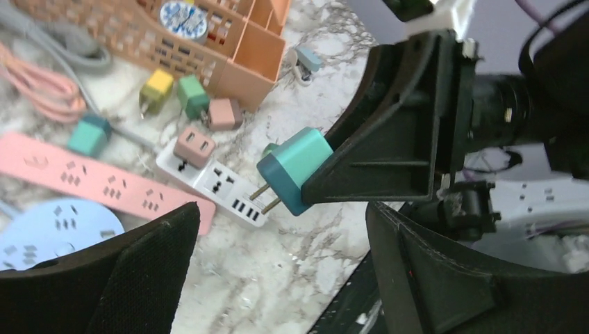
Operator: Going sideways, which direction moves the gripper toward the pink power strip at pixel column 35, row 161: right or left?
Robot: Left.
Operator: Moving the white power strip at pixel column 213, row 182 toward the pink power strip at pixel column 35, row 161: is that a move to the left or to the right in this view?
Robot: Left.
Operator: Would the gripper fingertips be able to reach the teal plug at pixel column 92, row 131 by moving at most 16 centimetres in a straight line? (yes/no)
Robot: No.
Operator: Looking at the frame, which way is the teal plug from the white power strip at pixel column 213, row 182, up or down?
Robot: Up.
